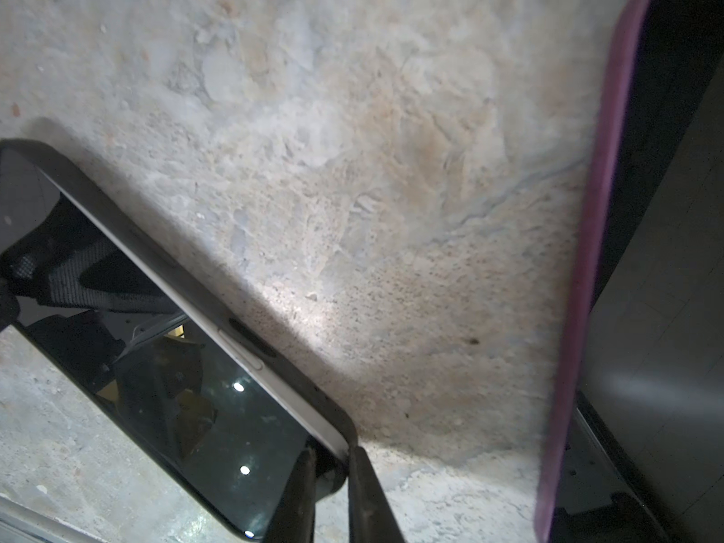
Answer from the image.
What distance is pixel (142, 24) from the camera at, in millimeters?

81 millimeters.

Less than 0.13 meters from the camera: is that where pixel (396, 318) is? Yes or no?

Yes.

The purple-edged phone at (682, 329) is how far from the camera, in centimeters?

7.4 centimeters.

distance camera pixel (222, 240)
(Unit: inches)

3.7 inches.

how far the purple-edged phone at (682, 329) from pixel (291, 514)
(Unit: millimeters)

93 millimeters.

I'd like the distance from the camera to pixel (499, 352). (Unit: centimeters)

9.0 centimeters.

